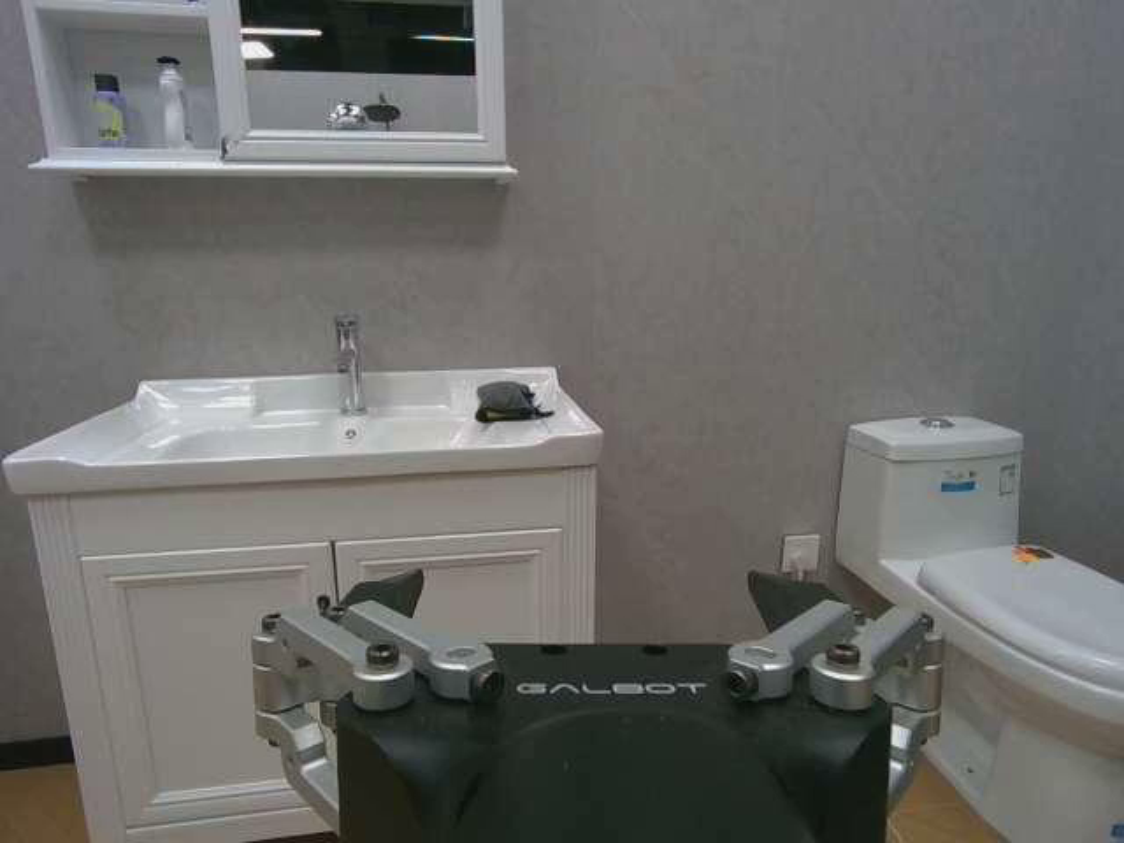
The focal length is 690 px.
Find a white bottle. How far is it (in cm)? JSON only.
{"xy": [178, 127], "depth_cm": 116.0}
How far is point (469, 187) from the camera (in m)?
1.329
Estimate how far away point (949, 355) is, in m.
1.552
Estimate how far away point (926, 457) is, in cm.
140.0
